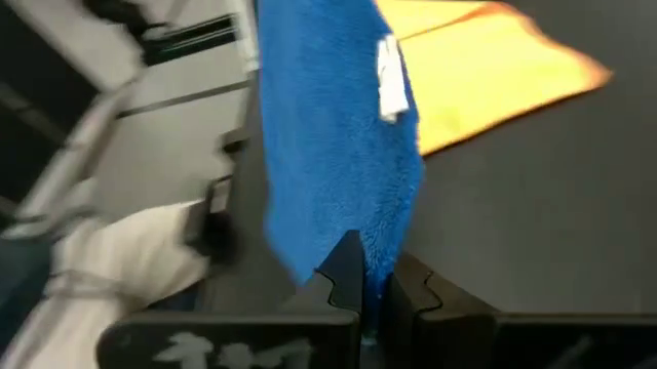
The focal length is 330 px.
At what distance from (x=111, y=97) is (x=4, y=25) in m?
0.605

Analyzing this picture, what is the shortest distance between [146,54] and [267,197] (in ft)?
1.526

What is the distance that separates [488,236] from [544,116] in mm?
151

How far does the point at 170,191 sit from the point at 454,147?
5.062 ft

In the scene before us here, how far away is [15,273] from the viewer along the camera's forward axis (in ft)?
2.139

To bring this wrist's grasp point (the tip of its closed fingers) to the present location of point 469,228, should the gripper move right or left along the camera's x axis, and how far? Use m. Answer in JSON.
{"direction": "right", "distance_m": 0.114}

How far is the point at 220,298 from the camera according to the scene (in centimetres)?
32.8

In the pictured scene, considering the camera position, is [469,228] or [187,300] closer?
[469,228]

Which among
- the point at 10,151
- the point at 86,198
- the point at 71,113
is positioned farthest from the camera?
the point at 71,113

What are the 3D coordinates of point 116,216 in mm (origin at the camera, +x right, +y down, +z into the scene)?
(-1054, 149, 1622)

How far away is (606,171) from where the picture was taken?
29.2 cm

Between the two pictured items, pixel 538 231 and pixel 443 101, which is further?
pixel 443 101

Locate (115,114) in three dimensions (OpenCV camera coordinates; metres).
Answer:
(-1.415, -0.475, 2.166)

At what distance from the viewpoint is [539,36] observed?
1.314 ft

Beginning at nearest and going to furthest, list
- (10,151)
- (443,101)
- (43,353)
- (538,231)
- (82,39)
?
(538,231) → (443,101) → (43,353) → (10,151) → (82,39)

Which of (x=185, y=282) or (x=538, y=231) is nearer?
(x=538, y=231)

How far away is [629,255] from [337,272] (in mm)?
292

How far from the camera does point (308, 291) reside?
6.5 cm

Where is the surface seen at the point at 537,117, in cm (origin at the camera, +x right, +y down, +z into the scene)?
(21.4, -7.2, 34.1)

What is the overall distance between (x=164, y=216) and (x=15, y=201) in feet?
5.679

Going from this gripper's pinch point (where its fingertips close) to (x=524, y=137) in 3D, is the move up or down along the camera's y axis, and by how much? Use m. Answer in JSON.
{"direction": "up", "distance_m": 0.068}

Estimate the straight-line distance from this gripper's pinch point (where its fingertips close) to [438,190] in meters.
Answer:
0.239

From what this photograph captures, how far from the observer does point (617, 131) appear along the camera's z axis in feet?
1.014

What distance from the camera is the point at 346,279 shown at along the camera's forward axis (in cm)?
7.0

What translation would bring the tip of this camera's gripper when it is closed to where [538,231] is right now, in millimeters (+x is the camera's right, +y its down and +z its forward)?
(166, 20, 172)

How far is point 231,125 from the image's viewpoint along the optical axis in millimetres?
1728

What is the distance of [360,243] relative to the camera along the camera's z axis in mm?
92
